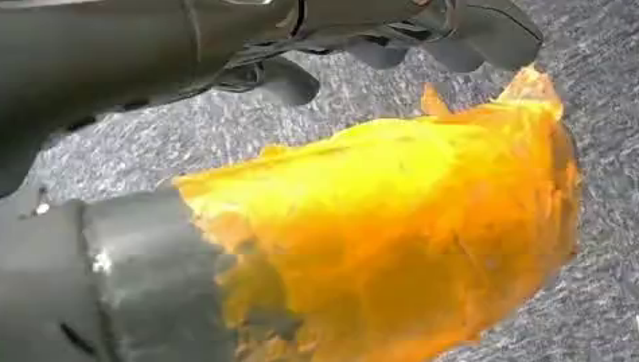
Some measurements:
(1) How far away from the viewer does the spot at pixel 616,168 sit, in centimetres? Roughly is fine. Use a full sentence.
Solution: The depth of the spot at pixel 616,168 is 54 centimetres.
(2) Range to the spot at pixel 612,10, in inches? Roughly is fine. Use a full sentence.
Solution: Looking through the camera, the spot at pixel 612,10 is about 23 inches away.
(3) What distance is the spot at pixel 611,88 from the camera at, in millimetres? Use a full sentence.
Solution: Measured from the camera, the spot at pixel 611,88 is 560 millimetres away.
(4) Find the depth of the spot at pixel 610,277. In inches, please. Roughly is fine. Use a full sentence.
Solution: From the viewpoint of this photo, the spot at pixel 610,277 is 21 inches away.
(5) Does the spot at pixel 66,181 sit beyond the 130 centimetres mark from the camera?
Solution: nope
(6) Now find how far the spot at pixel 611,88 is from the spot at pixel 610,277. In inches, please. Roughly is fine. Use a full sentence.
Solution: The spot at pixel 610,277 and the spot at pixel 611,88 are 8 inches apart.
